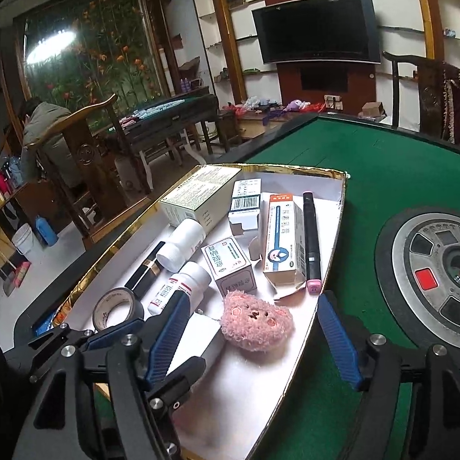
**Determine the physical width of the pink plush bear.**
5.1 centimeters

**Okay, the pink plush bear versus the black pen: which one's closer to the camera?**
the pink plush bear

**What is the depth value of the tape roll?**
21.3 centimeters

